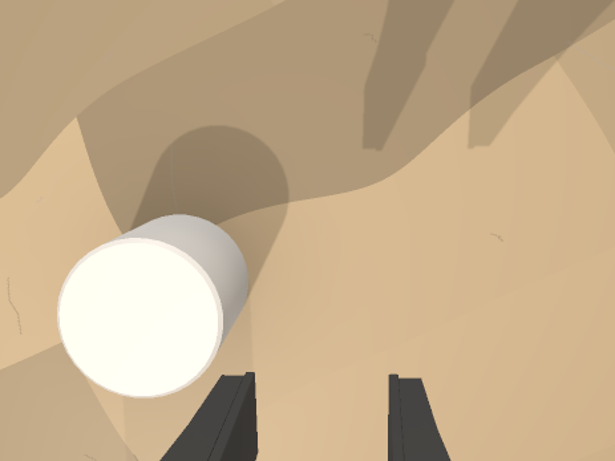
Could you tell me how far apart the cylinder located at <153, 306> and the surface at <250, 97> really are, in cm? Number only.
7.2

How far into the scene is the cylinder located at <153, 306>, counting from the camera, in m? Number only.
0.168

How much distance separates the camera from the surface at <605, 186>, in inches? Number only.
7.7

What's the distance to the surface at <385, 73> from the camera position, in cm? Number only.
19.6

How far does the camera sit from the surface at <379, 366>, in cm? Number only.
21.2

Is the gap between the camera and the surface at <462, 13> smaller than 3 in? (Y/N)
N.

